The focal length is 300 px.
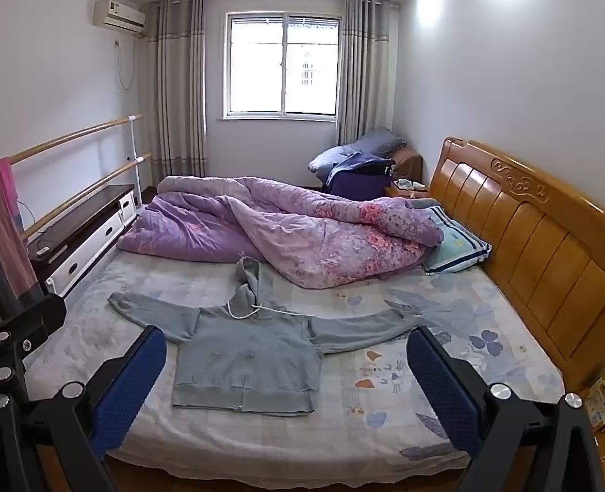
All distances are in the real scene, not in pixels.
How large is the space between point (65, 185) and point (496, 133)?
3271 mm

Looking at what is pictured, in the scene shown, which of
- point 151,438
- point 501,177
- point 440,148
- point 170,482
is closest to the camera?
point 151,438

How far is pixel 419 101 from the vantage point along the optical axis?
2582 mm

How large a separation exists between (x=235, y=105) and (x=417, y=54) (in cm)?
227.1

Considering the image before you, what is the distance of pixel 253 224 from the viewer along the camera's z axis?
143.6cm

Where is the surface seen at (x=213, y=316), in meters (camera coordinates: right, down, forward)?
(-0.331, 0.265, 1.069)

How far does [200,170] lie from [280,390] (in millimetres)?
3277

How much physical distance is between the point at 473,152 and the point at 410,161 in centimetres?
105.1

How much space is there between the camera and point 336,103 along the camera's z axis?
330.9cm

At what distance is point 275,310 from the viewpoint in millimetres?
1128

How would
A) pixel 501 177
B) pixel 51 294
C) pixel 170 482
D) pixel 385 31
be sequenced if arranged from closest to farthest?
pixel 51 294 < pixel 170 482 < pixel 501 177 < pixel 385 31

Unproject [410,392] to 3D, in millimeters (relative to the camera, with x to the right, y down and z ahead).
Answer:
(346, 459, 819)

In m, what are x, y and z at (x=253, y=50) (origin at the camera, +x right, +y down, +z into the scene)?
(-0.567, -2.418, 3.106)

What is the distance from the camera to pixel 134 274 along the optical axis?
123.2 centimetres

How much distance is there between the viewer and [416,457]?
651mm

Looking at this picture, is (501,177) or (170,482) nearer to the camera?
(170,482)

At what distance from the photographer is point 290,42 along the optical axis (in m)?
3.073

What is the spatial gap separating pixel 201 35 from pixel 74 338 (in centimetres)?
345.2

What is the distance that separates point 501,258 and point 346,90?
2.710 meters

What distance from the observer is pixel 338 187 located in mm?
2666

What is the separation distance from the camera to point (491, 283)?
4.277ft

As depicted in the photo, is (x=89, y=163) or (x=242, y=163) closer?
(x=89, y=163)

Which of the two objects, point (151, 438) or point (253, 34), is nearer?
point (151, 438)
